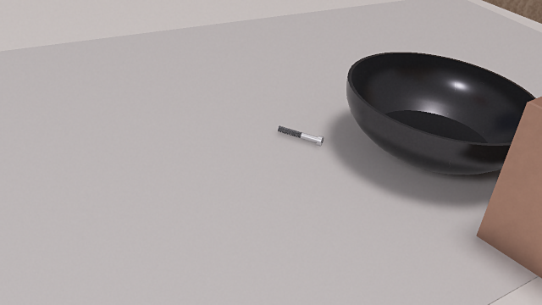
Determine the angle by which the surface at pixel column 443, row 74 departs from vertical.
17 deg.
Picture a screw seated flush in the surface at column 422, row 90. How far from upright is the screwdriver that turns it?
48 deg.
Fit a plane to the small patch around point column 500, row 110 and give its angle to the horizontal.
56 deg.
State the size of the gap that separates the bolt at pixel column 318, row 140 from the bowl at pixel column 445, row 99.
1.6 cm.
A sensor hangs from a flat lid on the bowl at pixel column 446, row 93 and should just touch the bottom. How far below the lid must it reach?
2.4 cm.
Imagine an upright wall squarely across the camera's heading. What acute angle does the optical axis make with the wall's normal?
31 deg.
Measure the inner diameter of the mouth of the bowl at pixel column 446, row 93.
8.6 cm.
